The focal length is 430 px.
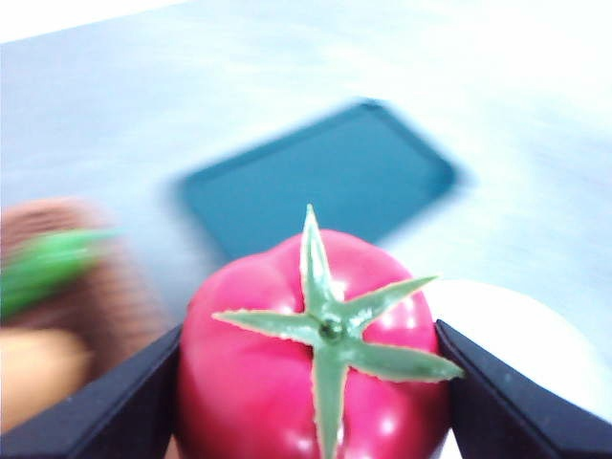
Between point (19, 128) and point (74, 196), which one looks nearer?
point (74, 196)

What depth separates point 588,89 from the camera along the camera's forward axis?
61.3 cm

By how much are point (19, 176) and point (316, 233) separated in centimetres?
36.9

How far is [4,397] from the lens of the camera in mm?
226

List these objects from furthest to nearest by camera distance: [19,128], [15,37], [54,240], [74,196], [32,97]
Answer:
[15,37], [32,97], [19,128], [74,196], [54,240]

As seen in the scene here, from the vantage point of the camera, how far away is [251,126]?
462mm

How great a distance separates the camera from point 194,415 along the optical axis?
0.10 m

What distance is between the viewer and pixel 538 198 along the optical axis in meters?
0.47

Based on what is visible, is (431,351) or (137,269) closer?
(431,351)

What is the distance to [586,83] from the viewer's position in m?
0.62

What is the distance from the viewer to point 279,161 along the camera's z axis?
437mm

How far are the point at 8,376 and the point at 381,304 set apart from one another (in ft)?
0.74

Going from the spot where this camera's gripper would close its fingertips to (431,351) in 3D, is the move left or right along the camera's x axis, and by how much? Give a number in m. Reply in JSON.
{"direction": "right", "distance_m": 0.030}

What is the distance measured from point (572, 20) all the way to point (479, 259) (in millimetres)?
579

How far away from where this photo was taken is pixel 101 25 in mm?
525

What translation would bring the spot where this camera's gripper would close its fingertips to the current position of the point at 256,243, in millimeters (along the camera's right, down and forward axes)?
(-50, -18, 249)

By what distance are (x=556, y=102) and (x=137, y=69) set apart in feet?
1.73

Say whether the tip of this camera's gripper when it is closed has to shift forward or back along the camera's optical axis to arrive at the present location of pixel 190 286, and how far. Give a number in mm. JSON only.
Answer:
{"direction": "forward", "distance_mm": 221}

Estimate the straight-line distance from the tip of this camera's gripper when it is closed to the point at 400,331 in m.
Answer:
0.03

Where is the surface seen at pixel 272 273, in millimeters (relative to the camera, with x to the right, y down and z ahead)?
(-11, 12, 118)

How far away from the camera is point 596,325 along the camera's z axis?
38.2 centimetres

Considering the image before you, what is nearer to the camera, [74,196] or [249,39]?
[74,196]

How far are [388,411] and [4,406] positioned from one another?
0.739 feet

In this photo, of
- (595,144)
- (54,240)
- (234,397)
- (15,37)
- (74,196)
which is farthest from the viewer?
(595,144)

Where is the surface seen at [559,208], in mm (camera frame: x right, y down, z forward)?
(260, -22, 461)

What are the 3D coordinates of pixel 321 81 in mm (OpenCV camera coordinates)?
(10, -180, 528)

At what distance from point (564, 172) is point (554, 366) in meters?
0.25
